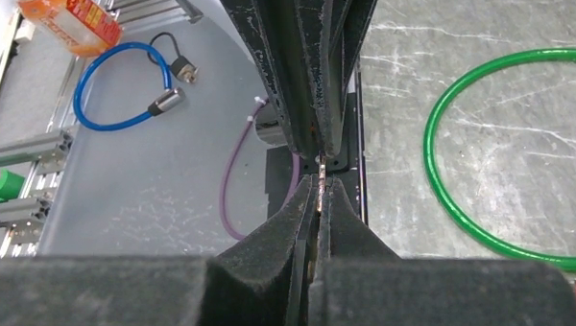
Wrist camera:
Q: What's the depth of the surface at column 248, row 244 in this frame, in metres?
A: Estimated at 0.091 m.
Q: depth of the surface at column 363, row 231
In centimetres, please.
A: It's roughly 9.4 cm from the lens.
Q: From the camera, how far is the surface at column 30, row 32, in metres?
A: It's 2.787 m away.
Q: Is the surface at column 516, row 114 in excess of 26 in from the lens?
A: Nope.
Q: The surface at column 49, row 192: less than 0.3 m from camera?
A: Nope.
